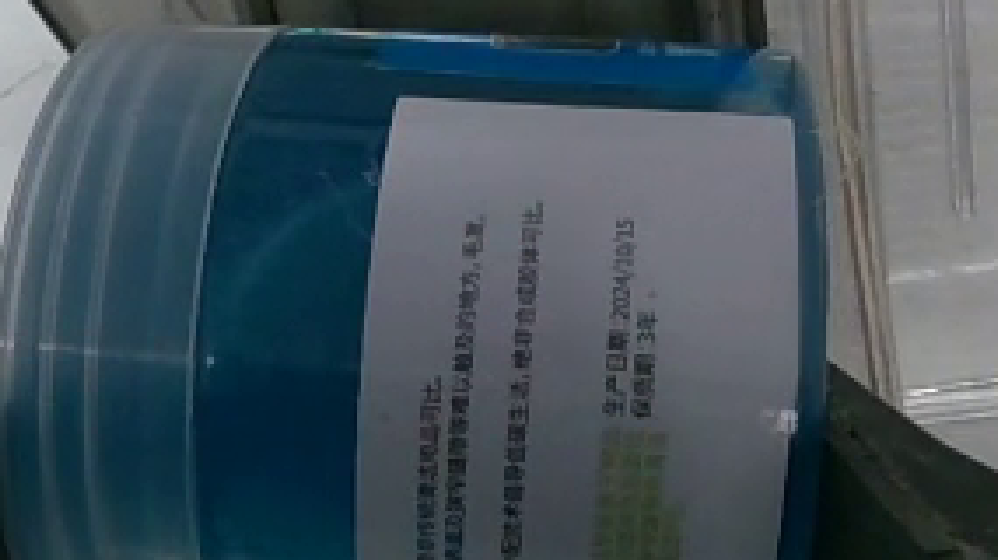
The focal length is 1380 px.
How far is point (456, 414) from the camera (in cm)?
11.1
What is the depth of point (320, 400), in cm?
11.2
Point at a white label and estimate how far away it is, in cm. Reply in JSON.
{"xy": [579, 372], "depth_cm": 11.0}
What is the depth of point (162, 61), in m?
0.126
